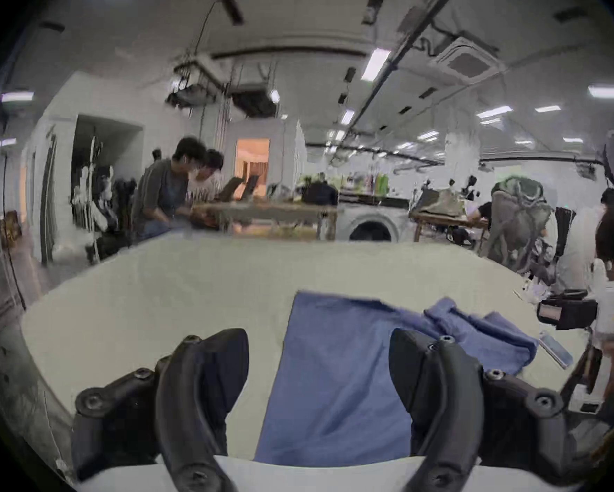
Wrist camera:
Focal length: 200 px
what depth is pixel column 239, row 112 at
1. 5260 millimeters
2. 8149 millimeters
1
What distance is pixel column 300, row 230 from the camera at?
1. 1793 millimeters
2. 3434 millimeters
1
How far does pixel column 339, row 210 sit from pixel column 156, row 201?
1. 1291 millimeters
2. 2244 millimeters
1
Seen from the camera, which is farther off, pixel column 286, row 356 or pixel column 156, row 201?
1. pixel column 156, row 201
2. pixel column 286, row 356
1
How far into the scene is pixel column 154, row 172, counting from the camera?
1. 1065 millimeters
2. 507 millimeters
1
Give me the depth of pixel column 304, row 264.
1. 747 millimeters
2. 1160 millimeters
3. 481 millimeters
1
